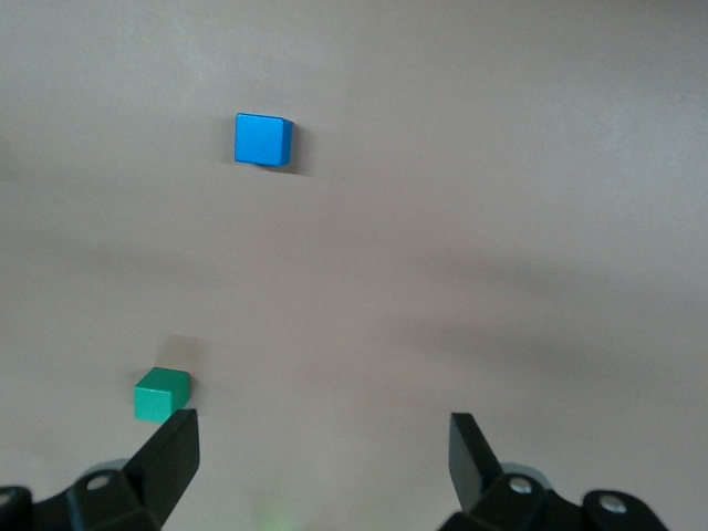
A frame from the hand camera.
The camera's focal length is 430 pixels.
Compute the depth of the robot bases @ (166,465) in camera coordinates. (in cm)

12.5

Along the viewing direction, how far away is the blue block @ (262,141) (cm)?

44.0

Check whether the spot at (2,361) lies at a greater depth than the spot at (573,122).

yep

